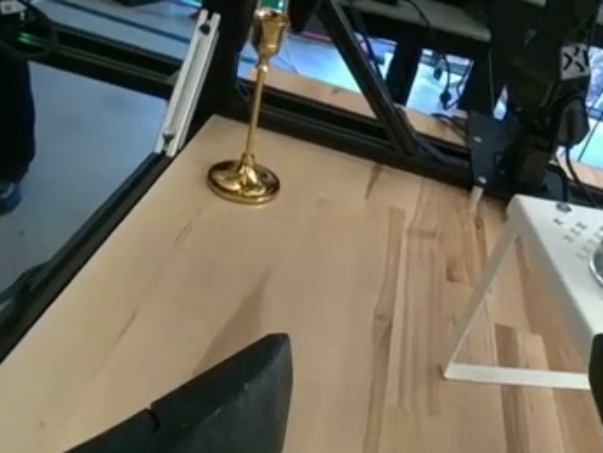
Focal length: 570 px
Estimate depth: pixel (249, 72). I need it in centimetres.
79.4
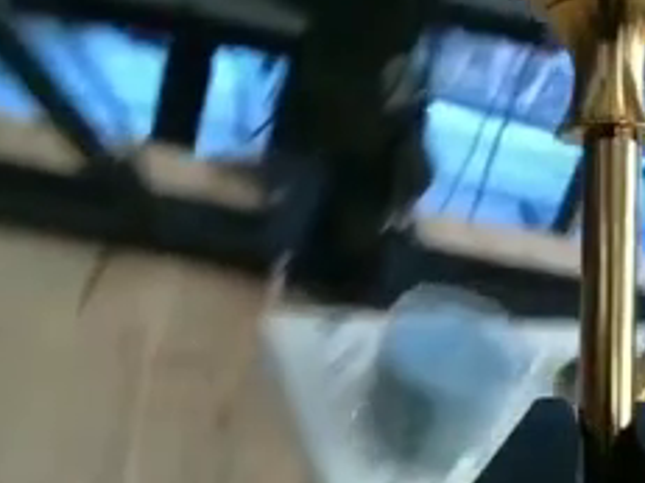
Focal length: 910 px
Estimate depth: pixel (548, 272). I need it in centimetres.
79.9
